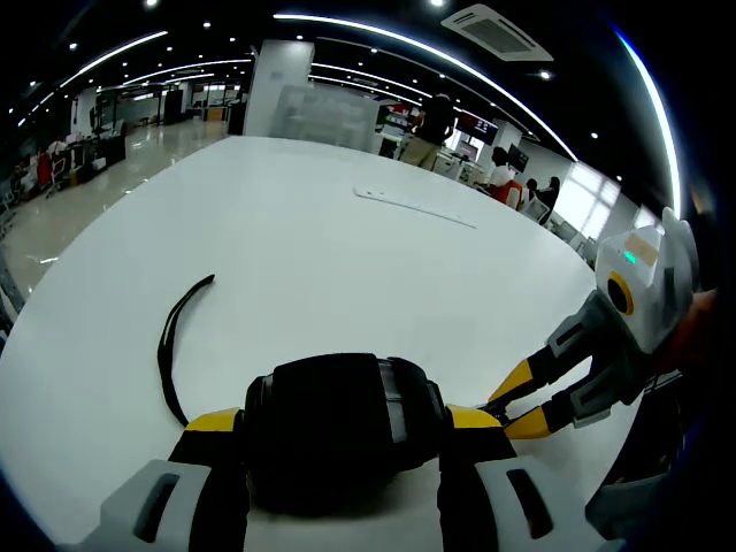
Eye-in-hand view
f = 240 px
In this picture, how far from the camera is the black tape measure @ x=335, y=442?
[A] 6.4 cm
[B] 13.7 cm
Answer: [A] 6.4 cm
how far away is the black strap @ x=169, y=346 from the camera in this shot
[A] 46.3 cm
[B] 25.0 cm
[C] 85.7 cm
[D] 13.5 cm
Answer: [D] 13.5 cm
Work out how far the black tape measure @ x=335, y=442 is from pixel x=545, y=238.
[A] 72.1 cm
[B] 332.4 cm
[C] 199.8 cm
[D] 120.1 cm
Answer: [D] 120.1 cm
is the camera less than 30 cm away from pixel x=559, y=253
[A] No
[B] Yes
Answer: [A] No
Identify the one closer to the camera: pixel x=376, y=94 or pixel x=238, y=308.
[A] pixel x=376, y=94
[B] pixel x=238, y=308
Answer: [B] pixel x=238, y=308
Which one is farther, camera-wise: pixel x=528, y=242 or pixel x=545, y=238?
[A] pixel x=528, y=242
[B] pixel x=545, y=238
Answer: [B] pixel x=545, y=238
